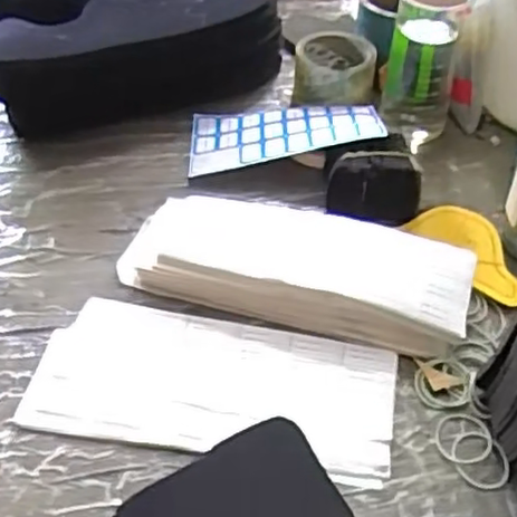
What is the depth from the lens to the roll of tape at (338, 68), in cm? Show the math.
Opposite edges: (294, 68), (375, 68)
Real size parallel to the image plane ~ 9.6 cm
Size in pixels = 375 - 294 = 81 px
Focal length ~ 740 px
Distance from the camera = focal length * real size / size in pixels = 740 * 9.6 / 81 = 87.7 cm
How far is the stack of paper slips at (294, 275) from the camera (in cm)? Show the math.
Opposite edges: (136, 233), (468, 313)
Real size parallel to the image plane ~ 29.2 cm
Size in pixels = sqrt((468 - 136)**2 + (313 - 233)**2) = 342 px
Distance from the camera = focal length * real size / size in pixels = 740 * 29.2 / 342 = 63.2 cm
